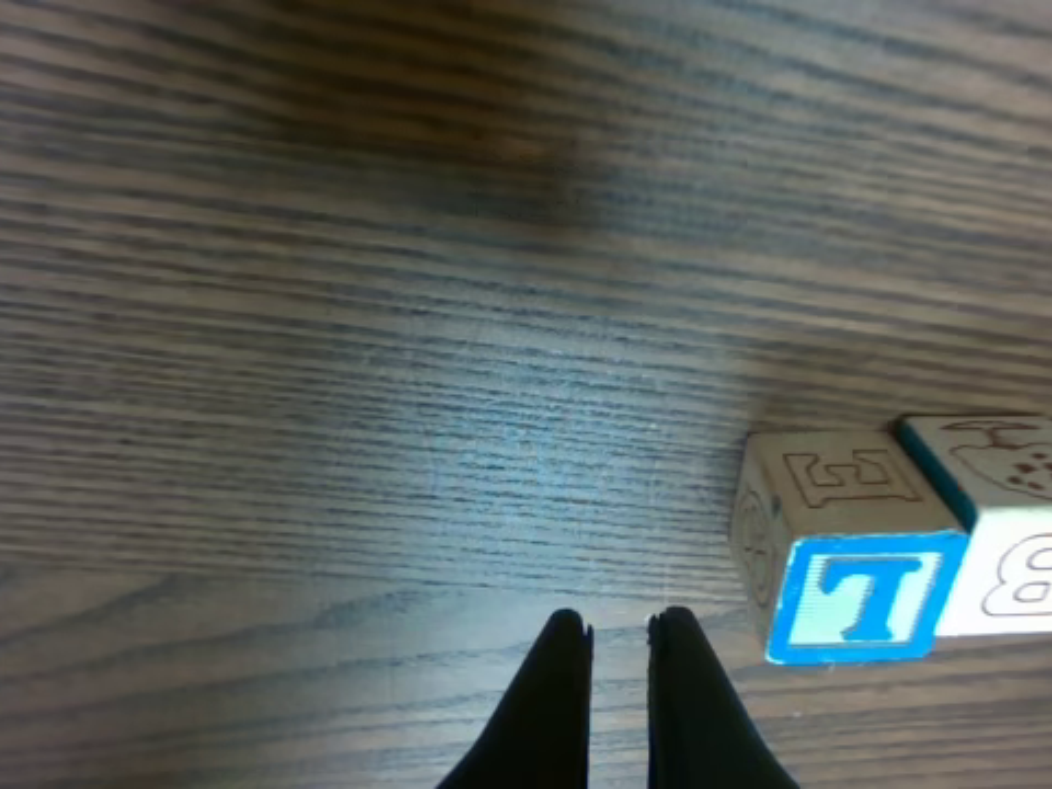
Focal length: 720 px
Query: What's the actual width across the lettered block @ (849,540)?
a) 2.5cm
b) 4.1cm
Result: b
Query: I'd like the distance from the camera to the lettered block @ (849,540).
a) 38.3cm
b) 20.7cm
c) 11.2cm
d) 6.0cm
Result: c
